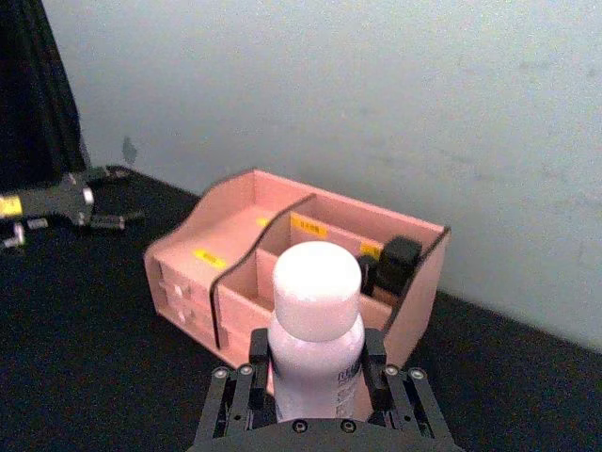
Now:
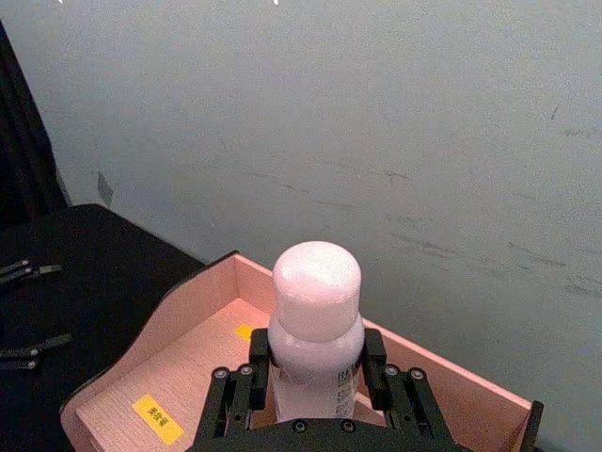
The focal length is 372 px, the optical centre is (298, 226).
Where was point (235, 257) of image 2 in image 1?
[254, 171]
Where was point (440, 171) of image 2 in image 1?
[394, 102]
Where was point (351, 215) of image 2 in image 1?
[336, 143]
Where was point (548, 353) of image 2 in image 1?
[467, 224]
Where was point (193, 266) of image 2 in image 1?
hidden
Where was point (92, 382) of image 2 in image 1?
[163, 239]
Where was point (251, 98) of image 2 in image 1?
[263, 61]
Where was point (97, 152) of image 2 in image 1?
[125, 118]
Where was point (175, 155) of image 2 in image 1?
[198, 113]
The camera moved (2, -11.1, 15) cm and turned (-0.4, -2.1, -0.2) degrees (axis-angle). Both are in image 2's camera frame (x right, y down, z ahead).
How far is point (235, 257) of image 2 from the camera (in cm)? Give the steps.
In image 1: (254, 171)
Lens distortion: small
Without the rotation = (254, 171) rotated by (0.4, 2.1, 0.2) degrees = (268, 168)
Shift in y = 168 - 257 = -89 px
Pixels from centre = 168 - 226 = -58 px
Depth = (focal length * move down - pixels from centre * move ahead) / shift = (372 * (-11.1) - (-58) * 15) / (-89) = (-4129.2 - (-870)) / (-89) = -3259.2 / (-89) = 36.6 cm
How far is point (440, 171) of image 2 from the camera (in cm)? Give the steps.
In image 1: (394, 102)
Lens distortion: small
Without the rotation = (394, 102) rotated by (0.4, 2.1, 0.2) degrees = (409, 98)
Shift in y = 98 - 171 = -73 px
Pixels from centre = 98 - 226 = -128 px
Depth = (focal length * move down - pixels from centre * move ahead) / shift = (372 * (-11.1) - (-128) * 15) / (-73) = (-4129.2 - (-1920)) / (-73) = -2209.2 / (-73) = 30.3 cm
